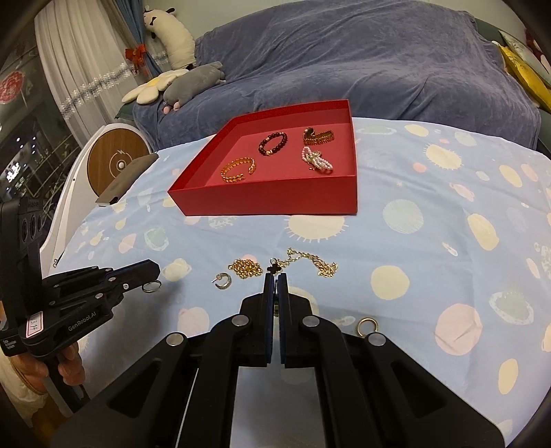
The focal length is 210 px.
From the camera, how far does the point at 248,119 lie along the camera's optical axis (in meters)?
0.40

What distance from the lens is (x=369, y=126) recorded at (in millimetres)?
330

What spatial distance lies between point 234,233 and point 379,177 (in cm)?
19.2

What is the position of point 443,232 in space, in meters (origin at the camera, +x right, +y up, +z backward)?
(0.170, -0.009, -0.166)

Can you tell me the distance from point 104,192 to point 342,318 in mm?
691

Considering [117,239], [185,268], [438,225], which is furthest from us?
[117,239]

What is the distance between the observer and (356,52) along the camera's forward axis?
2.493ft

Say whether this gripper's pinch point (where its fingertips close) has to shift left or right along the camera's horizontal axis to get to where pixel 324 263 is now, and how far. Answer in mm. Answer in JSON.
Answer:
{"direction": "right", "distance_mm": 44}

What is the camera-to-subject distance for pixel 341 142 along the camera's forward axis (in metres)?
0.31

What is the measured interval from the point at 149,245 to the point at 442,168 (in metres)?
0.44

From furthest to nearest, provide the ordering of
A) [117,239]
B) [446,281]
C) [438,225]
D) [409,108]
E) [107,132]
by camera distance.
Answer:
[107,132], [409,108], [117,239], [438,225], [446,281]

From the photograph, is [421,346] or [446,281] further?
[446,281]

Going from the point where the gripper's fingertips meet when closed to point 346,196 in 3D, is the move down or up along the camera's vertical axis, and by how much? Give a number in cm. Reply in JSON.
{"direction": "up", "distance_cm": 6.3}

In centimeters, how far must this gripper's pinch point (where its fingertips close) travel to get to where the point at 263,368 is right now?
7.8

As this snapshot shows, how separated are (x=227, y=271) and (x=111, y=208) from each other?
42.4 centimetres

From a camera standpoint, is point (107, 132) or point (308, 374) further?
point (107, 132)

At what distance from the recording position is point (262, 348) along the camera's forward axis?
6.8 centimetres

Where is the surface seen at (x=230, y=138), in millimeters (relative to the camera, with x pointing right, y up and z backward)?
(-92, 173, -402)

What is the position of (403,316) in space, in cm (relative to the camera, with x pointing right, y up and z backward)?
(10.1, -7.4, -13.4)

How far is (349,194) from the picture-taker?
19.3cm

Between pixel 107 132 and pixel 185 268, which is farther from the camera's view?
pixel 107 132

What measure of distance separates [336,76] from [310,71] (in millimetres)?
177

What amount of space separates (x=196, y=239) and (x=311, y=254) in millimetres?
147

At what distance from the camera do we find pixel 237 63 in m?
1.13

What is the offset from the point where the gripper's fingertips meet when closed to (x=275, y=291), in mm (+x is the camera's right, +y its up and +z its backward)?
(-1, 0, 18)

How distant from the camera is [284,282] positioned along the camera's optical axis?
11.3cm

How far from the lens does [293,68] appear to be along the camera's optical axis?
2.963 ft
